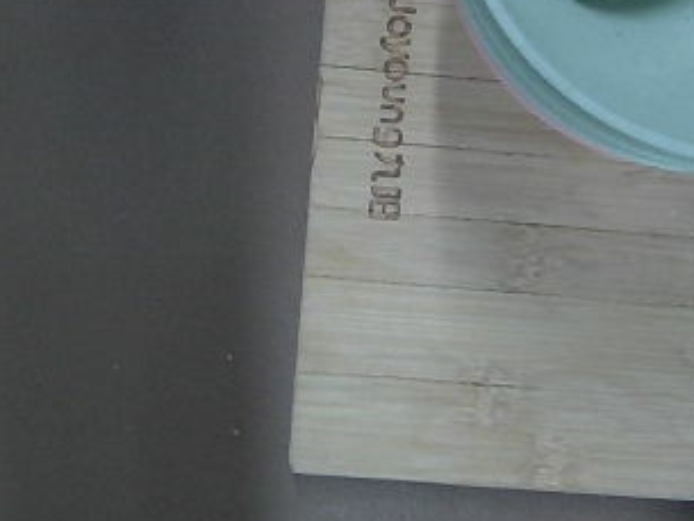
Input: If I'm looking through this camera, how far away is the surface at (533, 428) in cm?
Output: In this image, the depth of the surface at (533, 428) is roughly 34.0 cm.
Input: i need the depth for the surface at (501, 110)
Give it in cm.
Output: The camera is separated from the surface at (501, 110) by 32.6 cm.
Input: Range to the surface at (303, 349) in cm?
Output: The camera sees the surface at (303, 349) at a depth of 34.2 cm.
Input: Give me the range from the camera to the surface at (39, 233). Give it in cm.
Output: The surface at (39, 233) is at a depth of 35.6 cm.
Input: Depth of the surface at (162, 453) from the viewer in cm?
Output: From the look of it, the surface at (162, 453) is 36.3 cm from the camera.
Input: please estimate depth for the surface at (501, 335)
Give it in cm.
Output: Relative to the camera, the surface at (501, 335) sits at a depth of 33.6 cm.
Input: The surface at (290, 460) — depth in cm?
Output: From the viewpoint of this photo, the surface at (290, 460) is 34.8 cm away.
